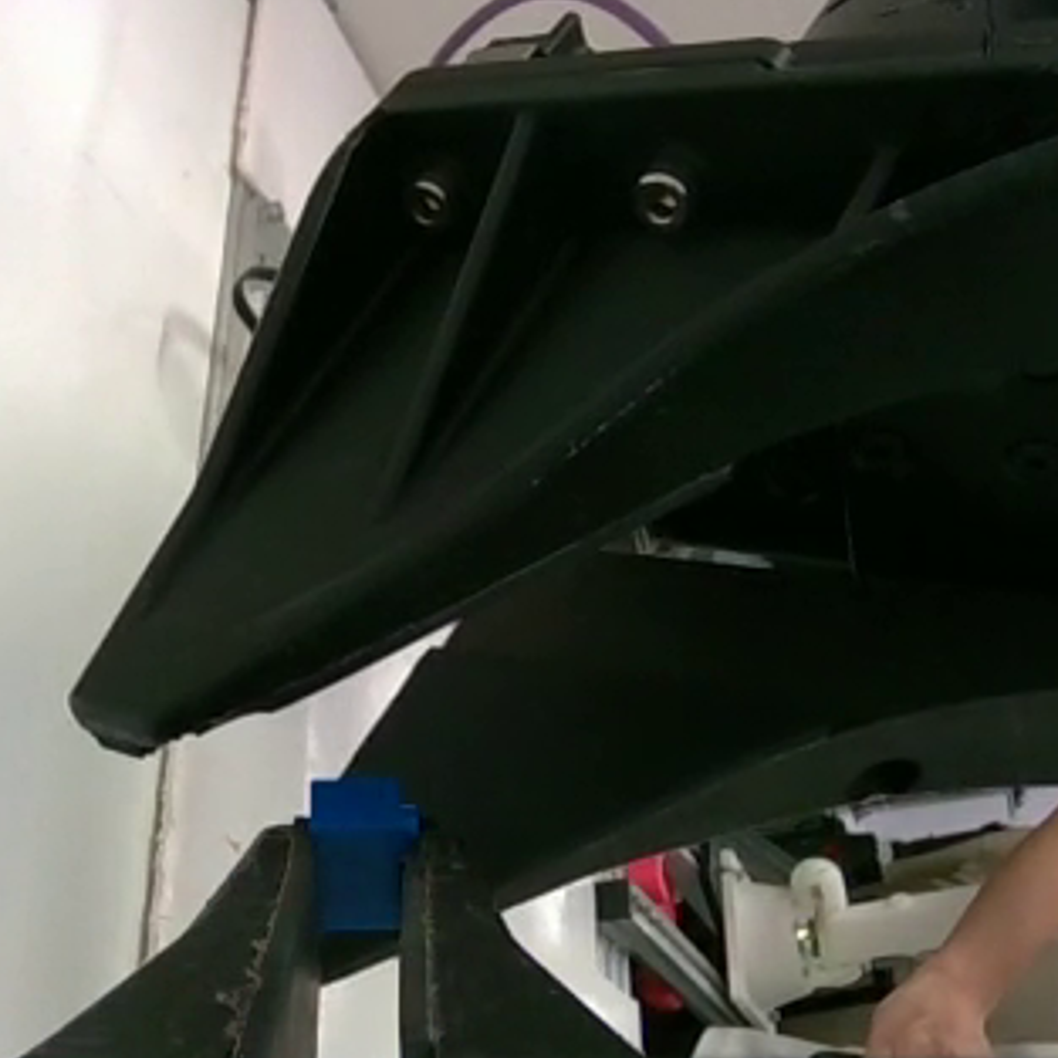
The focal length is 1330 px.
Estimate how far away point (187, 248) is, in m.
0.571
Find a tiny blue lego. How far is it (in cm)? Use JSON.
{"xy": [359, 843], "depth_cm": 14.3}
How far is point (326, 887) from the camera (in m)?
0.143
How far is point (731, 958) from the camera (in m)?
1.145
